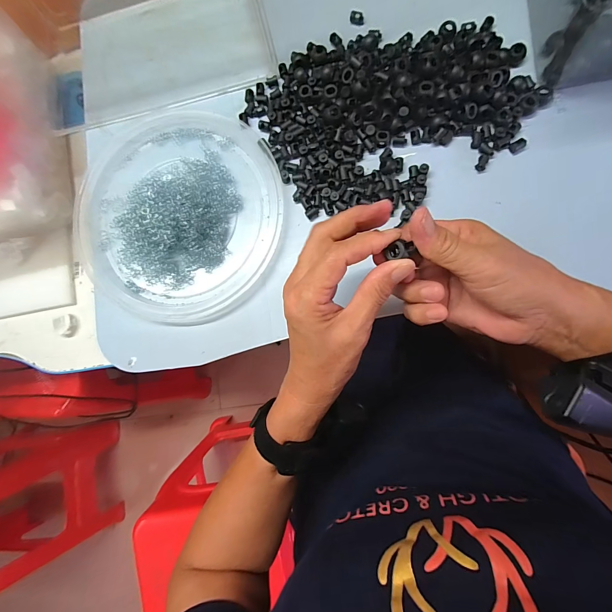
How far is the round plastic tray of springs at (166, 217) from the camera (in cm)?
34.2
